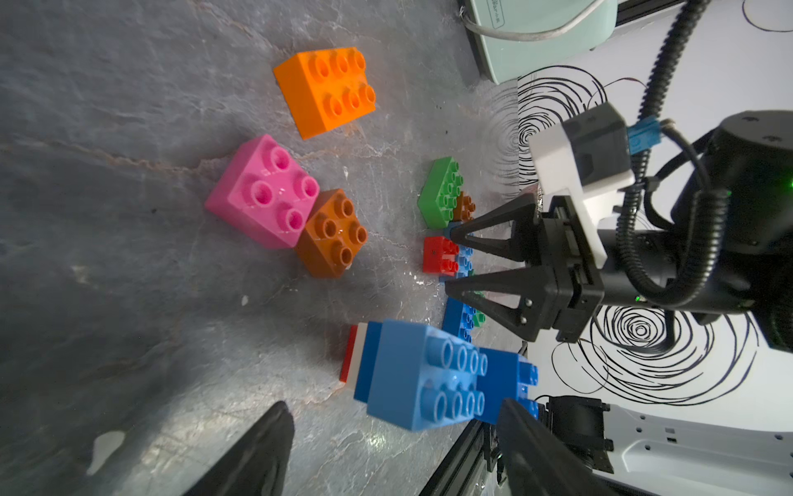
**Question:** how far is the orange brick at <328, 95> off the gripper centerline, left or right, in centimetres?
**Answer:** left by 3.2 centimetres

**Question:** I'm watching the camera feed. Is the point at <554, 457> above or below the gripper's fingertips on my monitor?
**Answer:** below

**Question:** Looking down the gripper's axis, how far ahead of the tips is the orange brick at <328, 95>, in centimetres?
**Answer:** ~9.3 centimetres

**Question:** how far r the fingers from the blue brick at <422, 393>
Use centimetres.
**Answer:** ~1.2 centimetres

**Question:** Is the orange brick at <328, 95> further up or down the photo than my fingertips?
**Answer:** up

